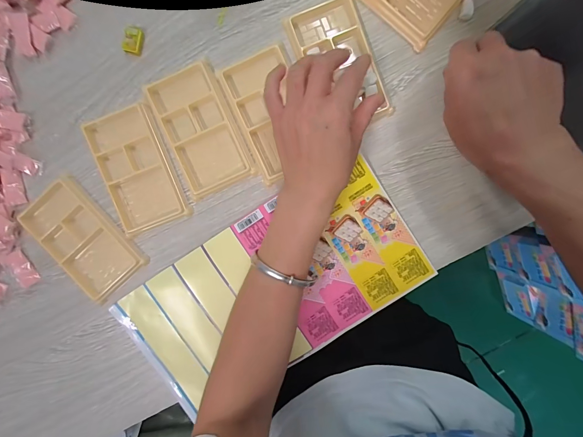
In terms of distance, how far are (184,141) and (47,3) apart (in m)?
0.217

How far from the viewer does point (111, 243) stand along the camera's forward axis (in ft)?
1.119

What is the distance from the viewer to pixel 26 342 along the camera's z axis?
362 millimetres

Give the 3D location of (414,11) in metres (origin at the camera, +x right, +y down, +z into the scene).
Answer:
(0.132, -0.224, 0.323)

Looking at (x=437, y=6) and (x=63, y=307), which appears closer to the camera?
(x=437, y=6)

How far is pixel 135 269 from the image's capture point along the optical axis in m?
0.341

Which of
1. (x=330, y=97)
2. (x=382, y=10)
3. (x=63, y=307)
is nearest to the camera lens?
(x=330, y=97)

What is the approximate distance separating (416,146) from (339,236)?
132 millimetres

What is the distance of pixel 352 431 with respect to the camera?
0.964ft

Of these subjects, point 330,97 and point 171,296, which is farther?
point 171,296

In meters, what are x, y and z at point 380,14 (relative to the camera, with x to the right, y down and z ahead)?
(0.095, -0.219, 0.320)

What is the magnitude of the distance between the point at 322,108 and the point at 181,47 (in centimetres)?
20.1

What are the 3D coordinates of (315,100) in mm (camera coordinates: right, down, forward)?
(20, -99, 250)

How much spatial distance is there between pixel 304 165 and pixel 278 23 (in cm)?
18.0

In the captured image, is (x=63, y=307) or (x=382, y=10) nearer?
(x=382, y=10)

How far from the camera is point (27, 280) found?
355 mm

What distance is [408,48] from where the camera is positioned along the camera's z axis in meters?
0.325

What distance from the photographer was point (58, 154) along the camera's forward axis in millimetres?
347

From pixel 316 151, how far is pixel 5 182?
0.364 metres

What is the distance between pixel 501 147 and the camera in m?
0.227

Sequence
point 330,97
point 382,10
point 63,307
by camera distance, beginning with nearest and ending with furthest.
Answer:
1. point 330,97
2. point 382,10
3. point 63,307

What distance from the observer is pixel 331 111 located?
0.245 meters

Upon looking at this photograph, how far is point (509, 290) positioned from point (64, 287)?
3.733 ft
